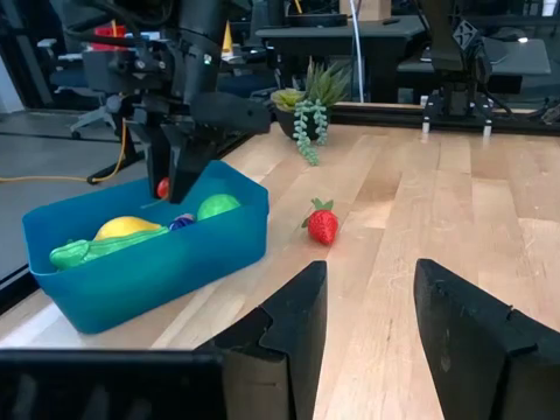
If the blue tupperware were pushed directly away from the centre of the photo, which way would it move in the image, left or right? Left.
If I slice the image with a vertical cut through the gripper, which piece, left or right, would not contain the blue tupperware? Right.
